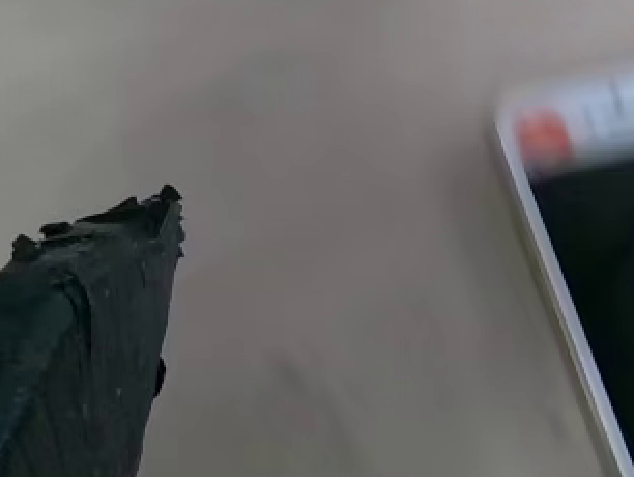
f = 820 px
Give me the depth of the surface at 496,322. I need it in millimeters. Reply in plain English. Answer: Seen from the camera, the surface at 496,322 lies at a depth of 151 millimetres.
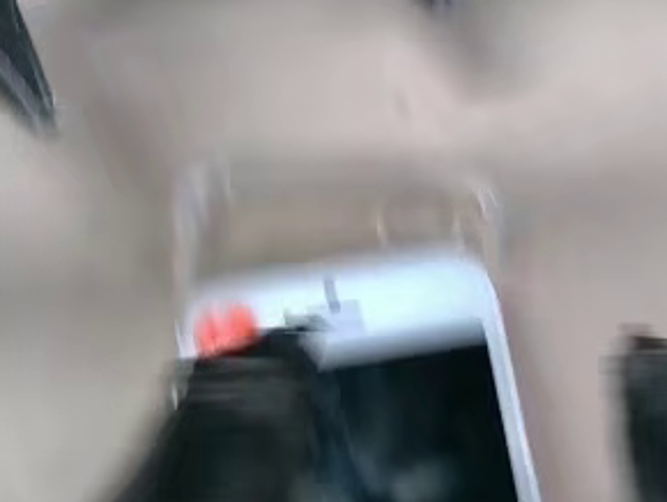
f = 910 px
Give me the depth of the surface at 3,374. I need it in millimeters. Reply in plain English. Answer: Seen from the camera, the surface at 3,374 lies at a depth of 162 millimetres.
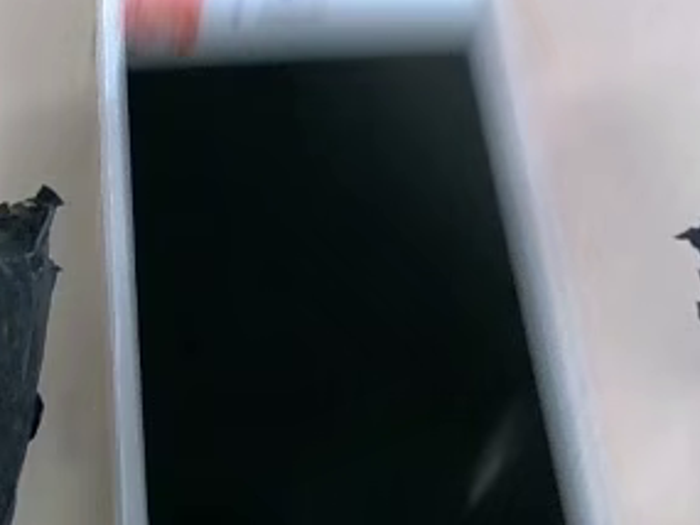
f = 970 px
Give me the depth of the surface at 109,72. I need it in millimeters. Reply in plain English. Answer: Seen from the camera, the surface at 109,72 lies at a depth of 132 millimetres.
